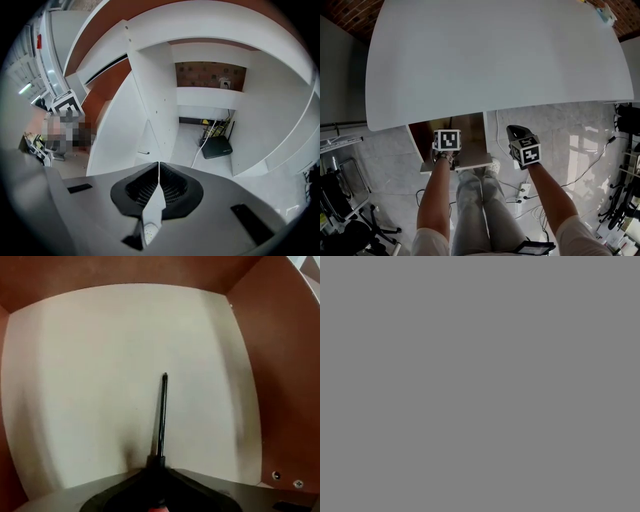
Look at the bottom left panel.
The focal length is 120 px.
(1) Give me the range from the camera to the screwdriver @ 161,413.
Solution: approximately 10.0 centimetres
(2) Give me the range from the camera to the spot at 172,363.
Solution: approximately 11.1 centimetres
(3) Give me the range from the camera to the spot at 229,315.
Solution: approximately 14.4 centimetres
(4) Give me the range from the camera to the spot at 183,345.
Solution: approximately 11.7 centimetres
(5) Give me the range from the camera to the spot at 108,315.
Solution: approximately 10.7 centimetres
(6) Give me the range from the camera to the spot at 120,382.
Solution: approximately 9.6 centimetres
